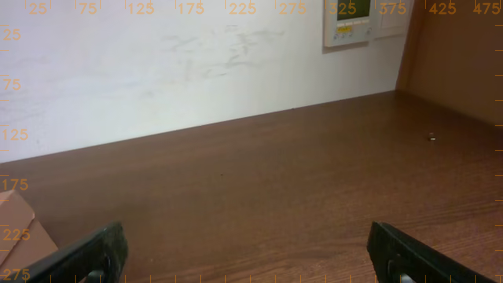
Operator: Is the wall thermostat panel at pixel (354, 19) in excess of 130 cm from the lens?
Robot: Nope
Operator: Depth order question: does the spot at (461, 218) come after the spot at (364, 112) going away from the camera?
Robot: Nope
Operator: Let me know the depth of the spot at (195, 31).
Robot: 53.2 cm
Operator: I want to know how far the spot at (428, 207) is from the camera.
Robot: 32.5 cm
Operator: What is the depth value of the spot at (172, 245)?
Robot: 31.5 cm
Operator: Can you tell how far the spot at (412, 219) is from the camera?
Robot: 31.0 cm
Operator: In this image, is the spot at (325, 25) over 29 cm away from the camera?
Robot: Yep
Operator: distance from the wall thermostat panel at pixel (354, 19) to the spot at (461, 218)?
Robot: 47.5 cm
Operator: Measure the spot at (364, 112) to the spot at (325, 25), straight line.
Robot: 22.2 cm
